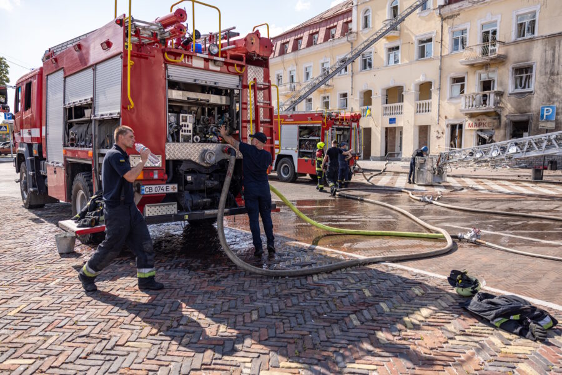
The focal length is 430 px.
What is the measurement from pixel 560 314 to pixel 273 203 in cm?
410

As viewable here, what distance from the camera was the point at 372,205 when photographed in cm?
1111

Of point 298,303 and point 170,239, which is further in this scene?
point 170,239

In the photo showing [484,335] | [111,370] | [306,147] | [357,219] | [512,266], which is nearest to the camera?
[111,370]

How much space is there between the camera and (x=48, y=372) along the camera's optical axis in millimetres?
3080

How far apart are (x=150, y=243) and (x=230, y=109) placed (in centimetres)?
316

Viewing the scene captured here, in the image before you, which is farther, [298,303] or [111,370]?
[298,303]

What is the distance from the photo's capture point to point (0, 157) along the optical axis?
37469 mm

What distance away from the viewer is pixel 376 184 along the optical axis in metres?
16.0

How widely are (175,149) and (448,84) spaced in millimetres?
22928

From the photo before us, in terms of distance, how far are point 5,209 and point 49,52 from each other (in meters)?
4.22

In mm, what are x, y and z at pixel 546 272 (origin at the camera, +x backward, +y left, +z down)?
(-5410, -3351, 1067)

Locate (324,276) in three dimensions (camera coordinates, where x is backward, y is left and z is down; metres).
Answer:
(-5.17, -0.52, 1.07)

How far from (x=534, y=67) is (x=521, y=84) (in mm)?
1068

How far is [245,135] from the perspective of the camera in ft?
23.6

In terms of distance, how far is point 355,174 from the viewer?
2070cm

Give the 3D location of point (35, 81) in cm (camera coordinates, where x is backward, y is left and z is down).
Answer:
(-870, 497, -215)

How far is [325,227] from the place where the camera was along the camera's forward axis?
7316 mm

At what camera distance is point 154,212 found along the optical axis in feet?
19.5

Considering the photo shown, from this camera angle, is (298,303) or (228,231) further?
(228,231)

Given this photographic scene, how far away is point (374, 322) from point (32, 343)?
2903mm

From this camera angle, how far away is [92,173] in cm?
680

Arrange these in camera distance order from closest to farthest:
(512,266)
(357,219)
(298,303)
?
(298,303) < (512,266) < (357,219)
